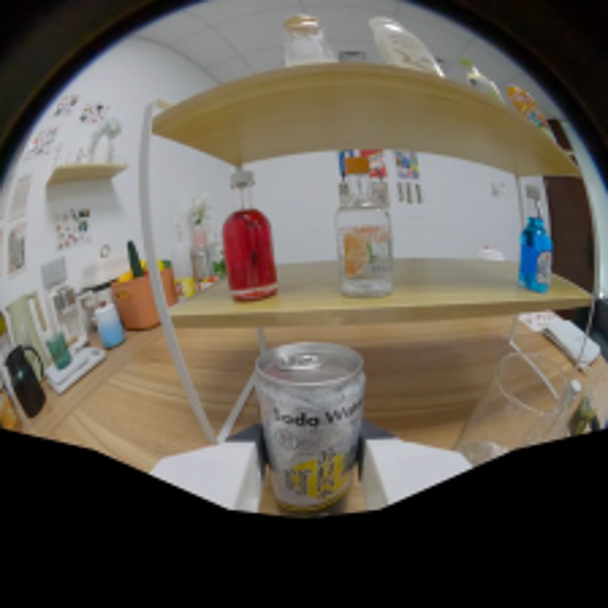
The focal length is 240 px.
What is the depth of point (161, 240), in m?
1.074
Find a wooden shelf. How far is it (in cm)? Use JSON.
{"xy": [449, 286], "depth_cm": 16.8}
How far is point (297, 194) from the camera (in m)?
1.811
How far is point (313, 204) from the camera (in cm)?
182.1
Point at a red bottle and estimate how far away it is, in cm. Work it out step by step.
Position in the image: (251, 248)
Opposite edges: (224, 237), (270, 230)
Span in the image = √((270 − 224)² + (237 − 230)²) = 47 px
Physical span ≈ 3.4 cm
Depth = focal length × physical span ÷ span in the image = 240 × 3.4 ÷ 47 = 17.4 cm
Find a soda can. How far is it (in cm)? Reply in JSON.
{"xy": [310, 424], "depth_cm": 8.6}
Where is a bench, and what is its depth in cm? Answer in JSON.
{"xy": [123, 422], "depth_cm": 23.0}
